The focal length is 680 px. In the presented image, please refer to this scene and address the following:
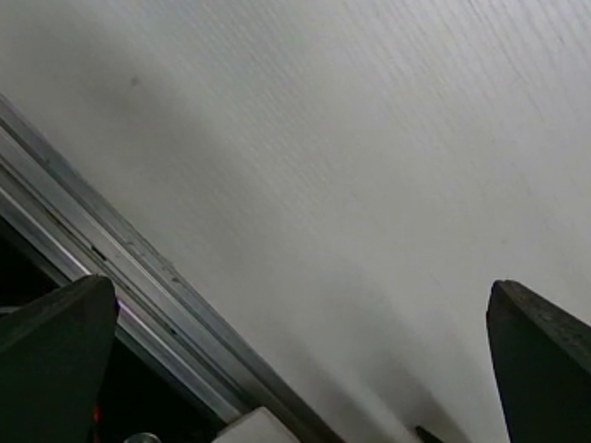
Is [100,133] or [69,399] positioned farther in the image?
[100,133]

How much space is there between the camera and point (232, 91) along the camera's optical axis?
286 mm

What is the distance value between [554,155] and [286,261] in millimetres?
134

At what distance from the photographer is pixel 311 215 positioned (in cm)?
31.2

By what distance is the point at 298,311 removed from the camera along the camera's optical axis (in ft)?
1.094

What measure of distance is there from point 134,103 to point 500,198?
17.1cm

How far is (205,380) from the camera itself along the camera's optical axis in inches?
13.64

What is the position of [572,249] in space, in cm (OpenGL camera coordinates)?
(13.8, -1.4, -32.9)

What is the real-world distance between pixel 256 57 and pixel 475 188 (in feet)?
0.383

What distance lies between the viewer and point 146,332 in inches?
13.02

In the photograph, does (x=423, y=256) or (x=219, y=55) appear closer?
(x=219, y=55)

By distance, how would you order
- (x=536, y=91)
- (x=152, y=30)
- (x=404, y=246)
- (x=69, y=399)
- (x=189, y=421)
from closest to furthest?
(x=69, y=399) → (x=152, y=30) → (x=536, y=91) → (x=404, y=246) → (x=189, y=421)

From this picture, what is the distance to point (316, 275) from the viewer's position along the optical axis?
0.325m

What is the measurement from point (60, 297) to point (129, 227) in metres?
0.184

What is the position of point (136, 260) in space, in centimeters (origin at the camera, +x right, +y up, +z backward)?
(-7.3, -1.8, -31.6)

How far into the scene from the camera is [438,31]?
0.921 ft

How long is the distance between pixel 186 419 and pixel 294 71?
18.7cm

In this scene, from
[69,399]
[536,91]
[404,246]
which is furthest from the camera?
[404,246]

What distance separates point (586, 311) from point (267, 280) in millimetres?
167

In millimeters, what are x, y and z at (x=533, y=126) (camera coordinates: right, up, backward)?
(108, 43, -301)

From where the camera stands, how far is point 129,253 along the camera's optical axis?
0.314 m

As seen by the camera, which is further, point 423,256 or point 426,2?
point 423,256

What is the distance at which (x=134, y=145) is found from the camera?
293mm
